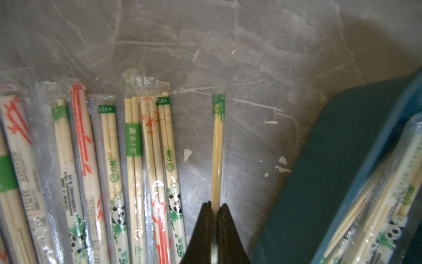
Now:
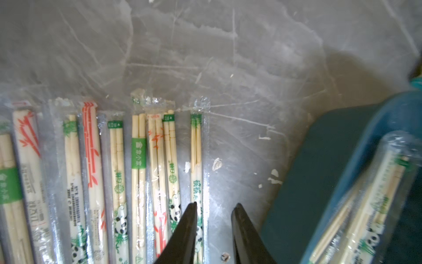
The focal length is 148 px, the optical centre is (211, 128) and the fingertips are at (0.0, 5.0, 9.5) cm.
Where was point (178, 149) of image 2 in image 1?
[175, 135]
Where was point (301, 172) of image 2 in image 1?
[313, 159]
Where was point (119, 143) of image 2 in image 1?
[111, 129]
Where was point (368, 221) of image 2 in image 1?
[389, 212]
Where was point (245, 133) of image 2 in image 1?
[250, 117]
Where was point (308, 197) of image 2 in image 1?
[321, 185]
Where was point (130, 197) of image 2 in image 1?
[127, 186]
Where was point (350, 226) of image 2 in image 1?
[367, 218]
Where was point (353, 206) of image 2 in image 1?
[372, 197]
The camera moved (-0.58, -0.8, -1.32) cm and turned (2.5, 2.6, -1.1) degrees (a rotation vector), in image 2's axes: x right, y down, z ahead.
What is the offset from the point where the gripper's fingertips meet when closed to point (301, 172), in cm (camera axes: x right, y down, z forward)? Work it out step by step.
Match in image 1: (313, 159)
Lens distortion: small
Without the rotation = (313, 159) rotated by (-2.5, -2.6, 1.1) degrees = (304, 167)
Shift in y = 167 - 172 = -5 px, too small to triangulate
Estimated depth ~ 13.8 cm
Right of the camera ~ 8.4 cm
Down from the camera ~ 3.8 cm
From the fingertips = (right, down, depth) - fingertips = (8.4, 3.8, 13.8) - (0.0, 5.0, 9.5) = (8.4, -1.2, 4.3) cm
Between the fingers? no
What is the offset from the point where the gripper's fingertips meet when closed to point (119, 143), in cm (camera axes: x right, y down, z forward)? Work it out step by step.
Match in image 1: (111, 129)
Lens distortion: small
Without the rotation = (111, 129) rotated by (-2.5, -2.6, 1.1) degrees = (101, 134)
Shift in x = 101 - 119 = -18 px
Pixels from centre = 101 - 211 = -110 px
Depth = (focal length * move right - pixels from centre * move ahead) / shift = (148 * (-0.58) - (-110) * (-1.32)) / (-18) = (-85.84 - 145.2) / (-18) = -231.04 / (-18) = 12.8 cm
Right of the camera ~ -8.1 cm
Down from the camera ~ 1.2 cm
From the fingertips = (right, down, depth) - fingertips = (-8.1, 1.2, 12.8) - (0.0, 5.0, 9.5) = (-8.1, -3.8, 3.3) cm
Between the fingers? no
